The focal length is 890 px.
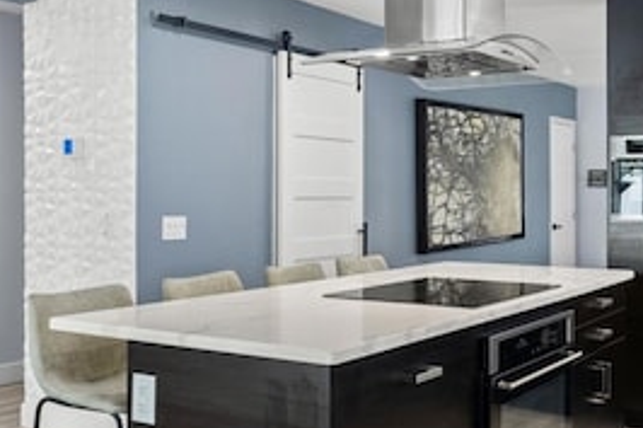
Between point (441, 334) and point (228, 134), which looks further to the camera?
point (228, 134)

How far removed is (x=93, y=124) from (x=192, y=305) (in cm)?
218

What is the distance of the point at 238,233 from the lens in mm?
5004

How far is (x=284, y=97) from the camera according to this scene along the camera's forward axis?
17.2ft

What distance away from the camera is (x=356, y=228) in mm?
5864

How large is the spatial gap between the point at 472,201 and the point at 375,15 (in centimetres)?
206

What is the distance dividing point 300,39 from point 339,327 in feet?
11.6

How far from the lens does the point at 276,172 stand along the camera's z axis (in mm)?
5218

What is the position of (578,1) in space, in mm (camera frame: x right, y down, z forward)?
(1634, -1348, 5592)

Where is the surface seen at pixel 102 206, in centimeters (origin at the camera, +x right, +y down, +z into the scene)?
(-112, -4, 460)

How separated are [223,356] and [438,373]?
598 millimetres

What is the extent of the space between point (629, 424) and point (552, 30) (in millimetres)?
3061

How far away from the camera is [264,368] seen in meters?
2.11

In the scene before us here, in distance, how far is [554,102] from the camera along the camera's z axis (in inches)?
373

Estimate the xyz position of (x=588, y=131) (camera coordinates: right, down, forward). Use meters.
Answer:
(3.04, -0.93, 10.04)

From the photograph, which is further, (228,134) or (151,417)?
(228,134)

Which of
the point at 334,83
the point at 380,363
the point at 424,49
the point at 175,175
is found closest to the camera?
the point at 380,363

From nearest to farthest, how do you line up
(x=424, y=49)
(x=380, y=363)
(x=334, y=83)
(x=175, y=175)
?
(x=380, y=363) < (x=424, y=49) < (x=175, y=175) < (x=334, y=83)

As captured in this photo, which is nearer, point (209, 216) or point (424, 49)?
point (424, 49)

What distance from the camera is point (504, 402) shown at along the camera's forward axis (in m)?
2.69

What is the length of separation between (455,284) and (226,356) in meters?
1.49

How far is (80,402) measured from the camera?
271 cm

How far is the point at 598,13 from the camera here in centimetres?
595
